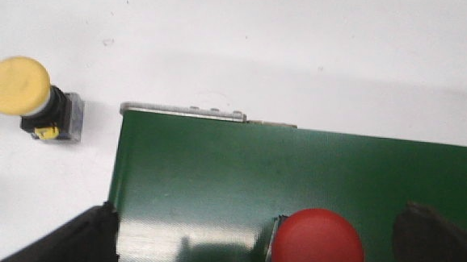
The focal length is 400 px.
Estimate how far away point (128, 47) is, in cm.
33.3
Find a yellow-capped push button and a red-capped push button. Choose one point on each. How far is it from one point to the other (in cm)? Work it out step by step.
Yellow-capped push button: at (24, 78), depth ≈ 24.2 cm
Red-capped push button: at (317, 249), depth ≈ 15.5 cm
Difference across the image ≈ 18.3 cm
Depth difference = 24.2 - 15.5 = 8.7 cm
Total distance = √(difference across the image² + depth difference²) = √(18.3² + 8.7²) = 20.3 cm
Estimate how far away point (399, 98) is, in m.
0.336
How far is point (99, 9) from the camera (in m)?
0.341
